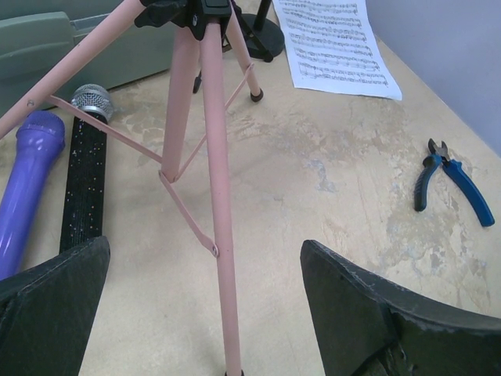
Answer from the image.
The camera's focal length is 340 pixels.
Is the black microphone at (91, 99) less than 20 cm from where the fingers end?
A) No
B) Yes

A) No

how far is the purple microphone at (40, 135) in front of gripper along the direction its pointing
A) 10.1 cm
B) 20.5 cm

B) 20.5 cm

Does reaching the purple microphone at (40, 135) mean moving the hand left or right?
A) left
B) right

A) left

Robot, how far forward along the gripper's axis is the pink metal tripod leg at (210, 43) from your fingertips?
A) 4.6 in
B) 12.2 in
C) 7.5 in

A) 4.6 in

